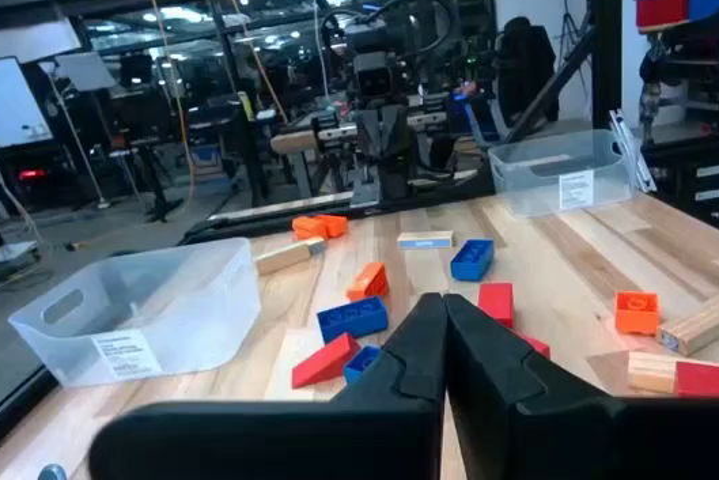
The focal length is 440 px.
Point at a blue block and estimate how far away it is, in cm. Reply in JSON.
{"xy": [358, 317], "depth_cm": 36.7}
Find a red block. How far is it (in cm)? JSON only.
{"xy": [321, 369], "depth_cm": 33.2}
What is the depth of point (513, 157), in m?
0.63
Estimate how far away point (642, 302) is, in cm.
32.9
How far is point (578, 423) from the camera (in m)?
0.04
